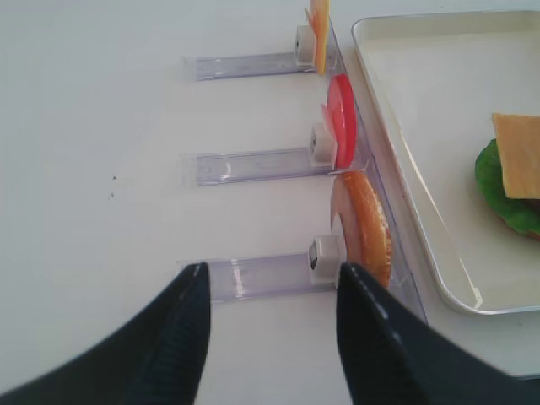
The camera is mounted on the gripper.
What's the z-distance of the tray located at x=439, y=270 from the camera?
Looks like 315 mm.
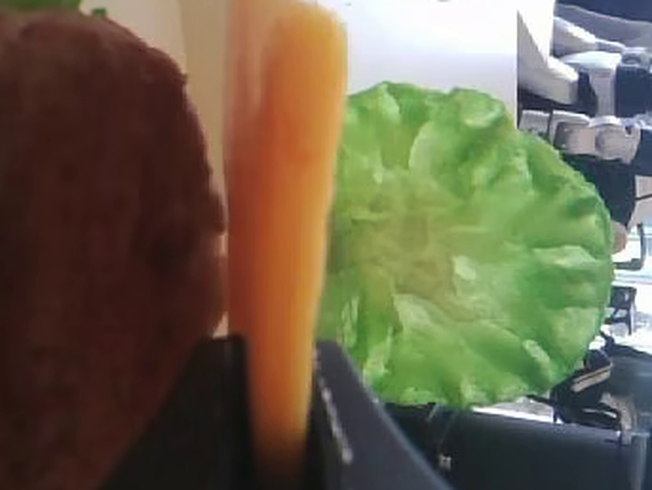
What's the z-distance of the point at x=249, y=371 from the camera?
Looks like 99 mm.
